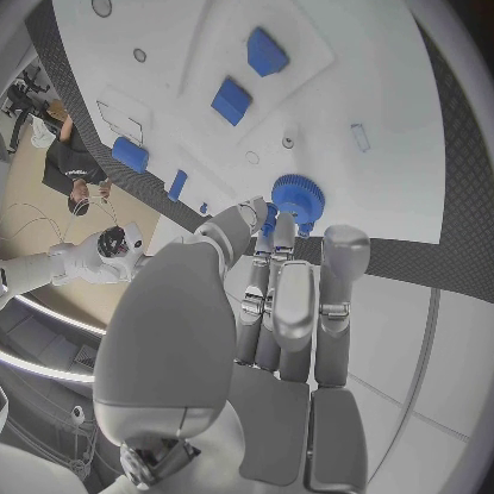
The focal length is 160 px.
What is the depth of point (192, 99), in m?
0.112
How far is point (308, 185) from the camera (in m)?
0.135
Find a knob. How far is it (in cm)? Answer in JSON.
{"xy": [296, 199], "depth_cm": 14.9}
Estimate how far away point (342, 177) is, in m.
0.110
